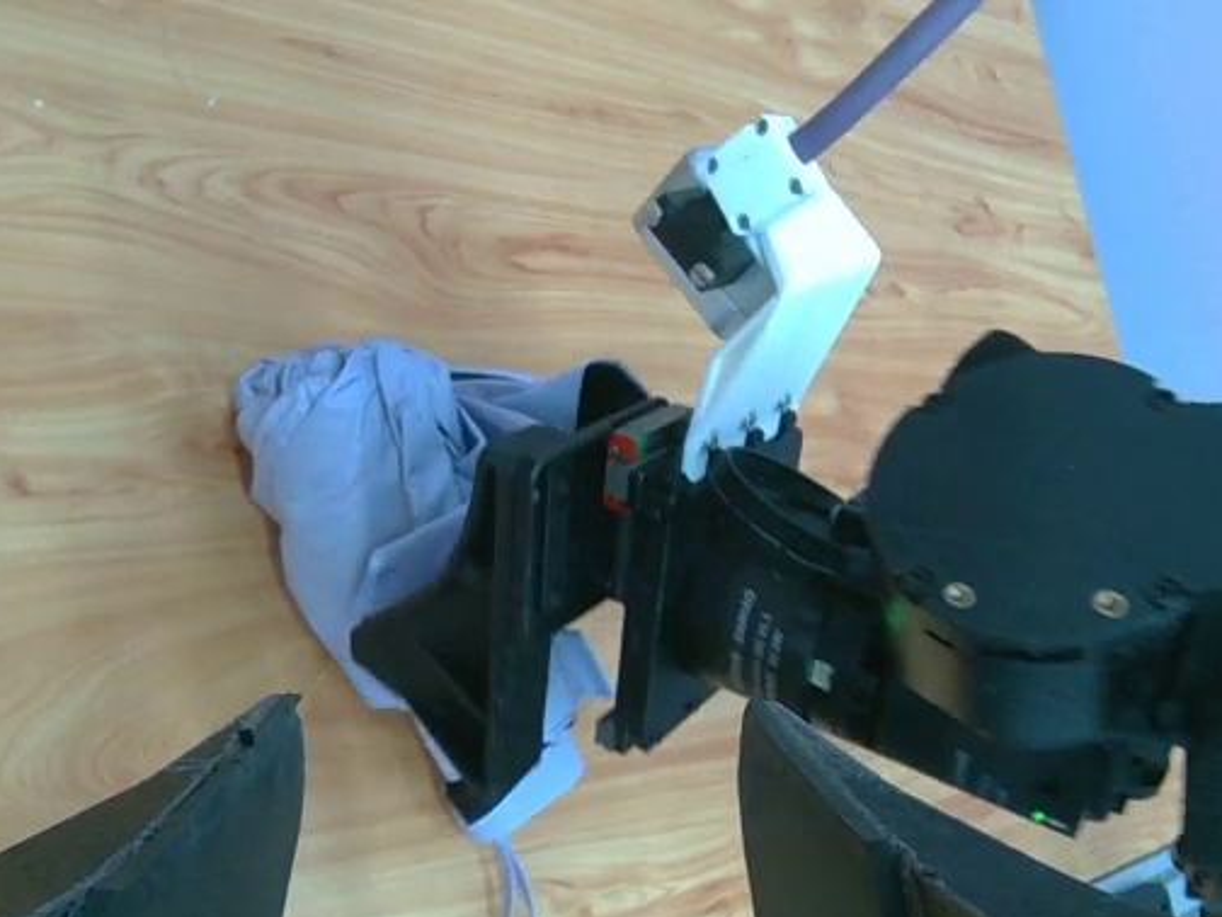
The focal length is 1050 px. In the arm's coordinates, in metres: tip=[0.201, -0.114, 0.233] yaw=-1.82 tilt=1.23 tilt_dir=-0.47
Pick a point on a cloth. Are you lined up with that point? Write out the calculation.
Cloth: pixel (372, 423)
Going straight down, the gripper lands at: (143, 804)
Gap right in the image ≈ 0.040 m
Gap up in the image ≈ 0.117 m
Image right, in the arm's axes = (cos(yaw), sin(yaw)) = (cos(-1.82), sin(-1.82)) = (-0.247, -0.969)
Image up, in the arm's axes = (-sin(yaw), cos(yaw)) = (0.969, -0.247)
Move = gap right * image right + gap up * image up = 0.040 * (-0.247, -0.969) + 0.117 * (0.969, -0.247) = (0.103, -0.068) m
Target = tip + move = (0.201, -0.114) + (0.103, -0.068) = (0.304, -0.182) m
Length of the move = sqrt(0.103^2 + (-0.068)^2) = 0.123 m
Lined up (within 0.02 m)? 0.123 >= 0.02, so no
